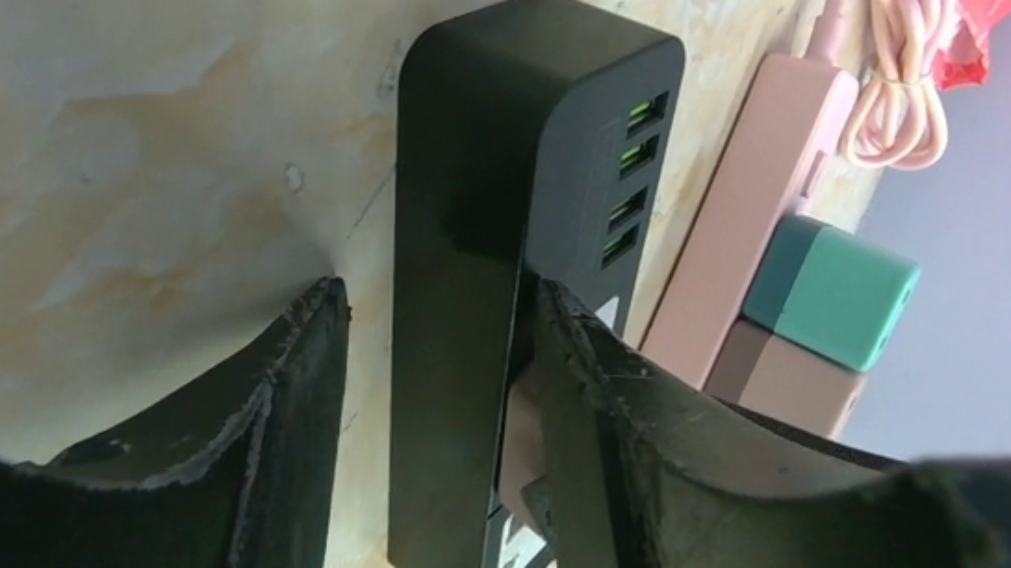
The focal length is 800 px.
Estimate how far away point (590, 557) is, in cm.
9.3
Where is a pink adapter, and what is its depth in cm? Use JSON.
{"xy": [809, 116], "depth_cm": 27.8}
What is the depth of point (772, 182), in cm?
28.4
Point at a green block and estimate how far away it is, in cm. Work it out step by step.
Pixel: (831, 288)
Edge pixels: (804, 346), (854, 236)
Apparent span = √((854 − 804)² + (346 − 236)²) = 121 px
Real span ≈ 4.2 cm
Distance = focal length × real span / apparent span = 800 × 4.2 / 121 = 27.8 cm
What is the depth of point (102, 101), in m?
0.101
